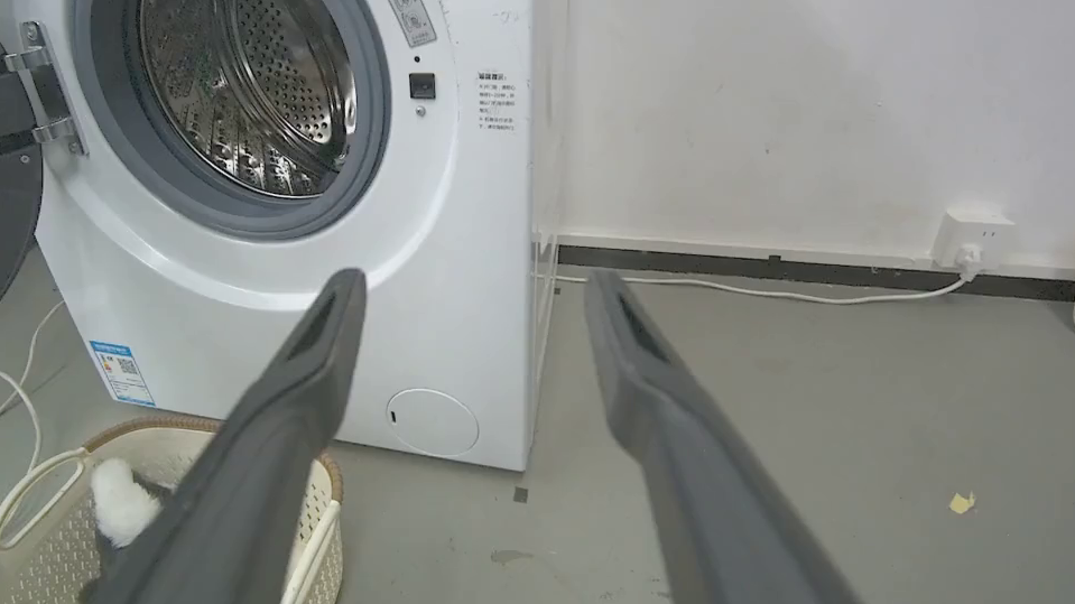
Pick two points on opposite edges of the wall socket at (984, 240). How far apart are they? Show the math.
Physical size ≈ 11.4 cm
Edge pixels: (937, 237), (1012, 242)
Apparent size = √((1012 − 937)² + (242 − 237)²) = 75 px
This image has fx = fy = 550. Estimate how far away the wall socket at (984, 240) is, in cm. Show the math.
Depth = focal length × physical size ÷ apparent size = 550 × 11.4 ÷ 75 = 83.6 cm
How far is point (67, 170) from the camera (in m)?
0.619
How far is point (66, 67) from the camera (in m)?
0.559
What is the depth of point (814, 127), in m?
0.885
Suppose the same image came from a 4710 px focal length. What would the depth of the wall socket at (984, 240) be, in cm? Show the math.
Depth = focal length × physical size ÷ apparent size = 4710 × 11.4 ÷ 75 = 715.9 cm
